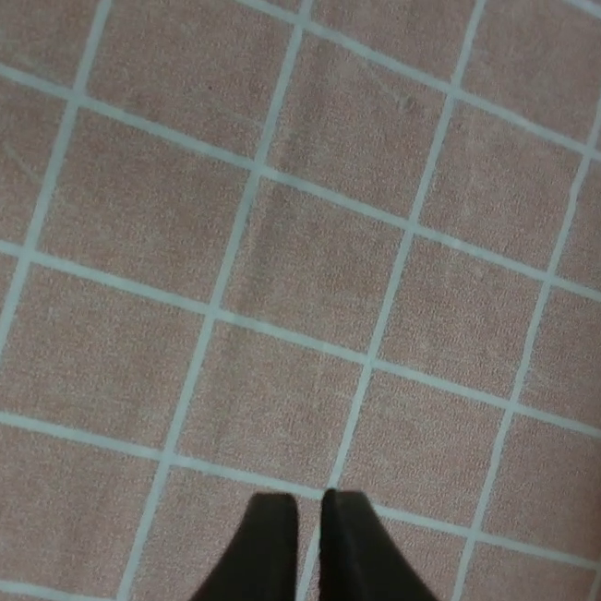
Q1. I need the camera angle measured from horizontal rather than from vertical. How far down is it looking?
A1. 70°.

